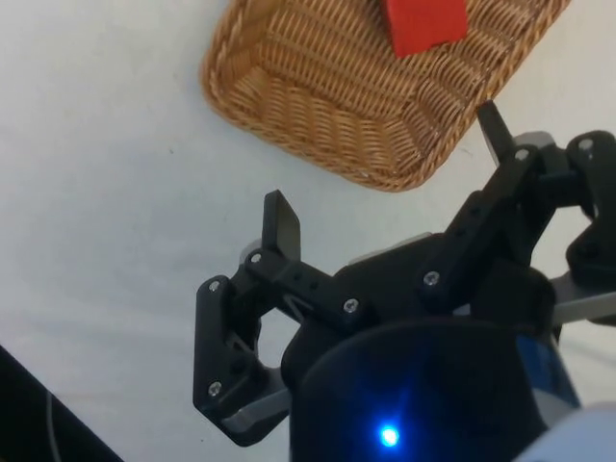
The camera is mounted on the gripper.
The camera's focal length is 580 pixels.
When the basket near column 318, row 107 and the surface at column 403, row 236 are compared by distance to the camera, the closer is the basket near column 318, row 107.
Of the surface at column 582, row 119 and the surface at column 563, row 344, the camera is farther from the surface at column 563, row 344.
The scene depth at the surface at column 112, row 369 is 69.3 cm.
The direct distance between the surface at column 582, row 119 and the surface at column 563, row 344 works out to 30.3 cm.
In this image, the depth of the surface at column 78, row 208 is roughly 54.3 cm.
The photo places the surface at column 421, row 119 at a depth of 46.4 cm.
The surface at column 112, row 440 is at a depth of 78.8 cm.
